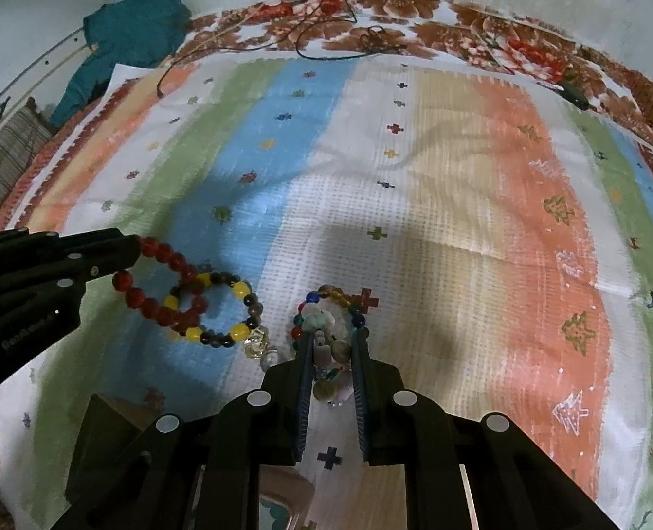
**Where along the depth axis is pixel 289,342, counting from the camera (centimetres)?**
The camera is 20.2 centimetres from pixel 289,342.

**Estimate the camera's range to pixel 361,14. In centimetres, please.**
That's 52.7 centimetres.

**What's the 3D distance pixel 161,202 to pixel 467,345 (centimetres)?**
~32.0 centimetres

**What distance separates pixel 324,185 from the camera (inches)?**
The camera is 10.5 inches from pixel 324,185.

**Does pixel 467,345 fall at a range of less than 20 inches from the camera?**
Yes

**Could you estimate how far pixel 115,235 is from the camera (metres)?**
Estimated at 0.137 metres.

